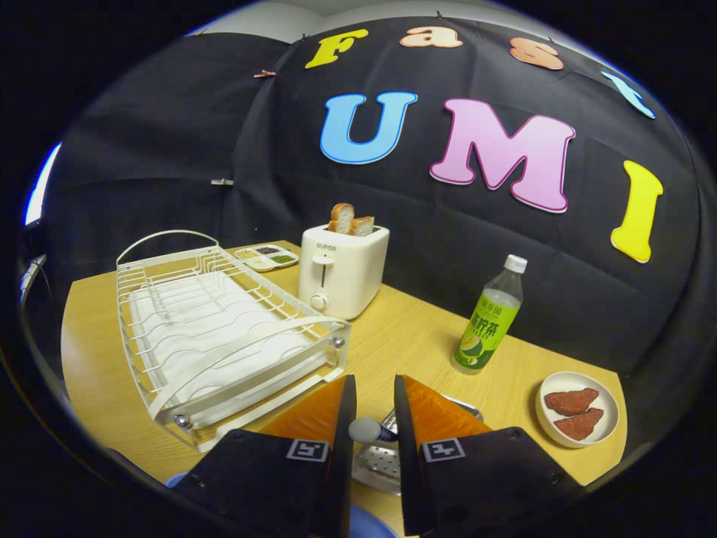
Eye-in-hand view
Identify the one closer to the camera: the green-labelled bottle located at (488, 317) or the small divided tray located at (266, 257). Tell me briefly.

The closer one is the green-labelled bottle.

From the small divided tray located at (266, 257), how far is the green-labelled bottle located at (488, 317)? Tell me briefly.

My estimate is 0.563 m.

How far away does the white toaster located at (342, 270) sit from the point where this was shot? Tell me briefly.

0.382 m from the camera.

Camera-wise, the spoon located at (367, 431) or pixel (375, 323), which is closer? Tell me briefly.

Closer: the spoon located at (367, 431)

